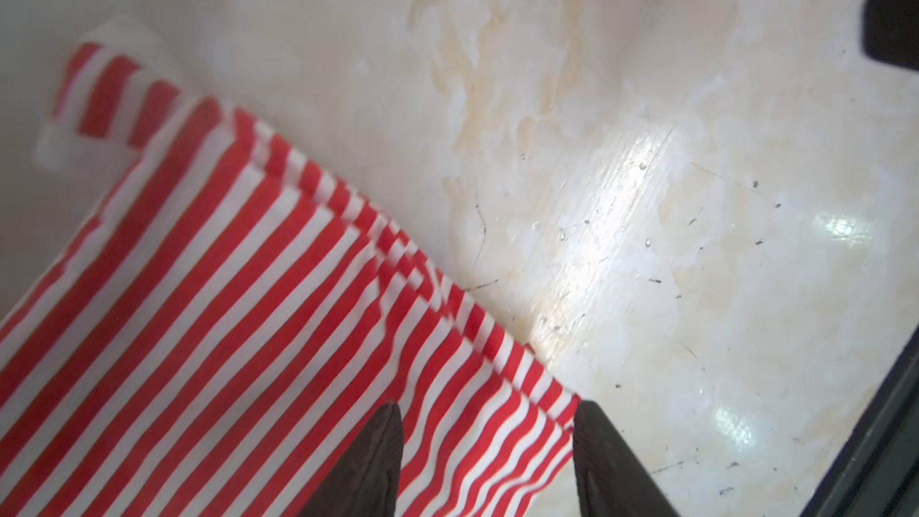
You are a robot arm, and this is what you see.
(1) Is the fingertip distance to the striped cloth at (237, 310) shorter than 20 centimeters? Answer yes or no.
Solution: yes
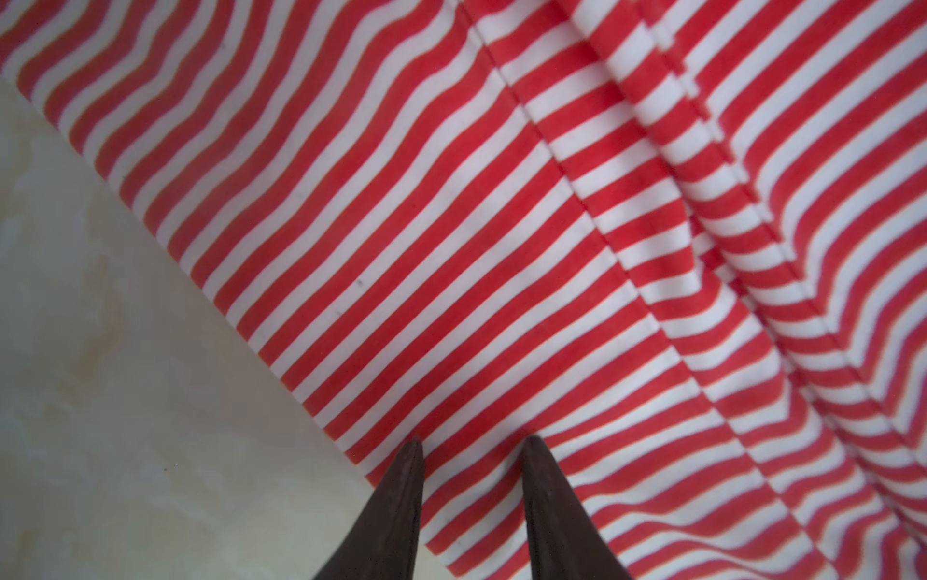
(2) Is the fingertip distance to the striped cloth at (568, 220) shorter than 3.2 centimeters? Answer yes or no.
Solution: no
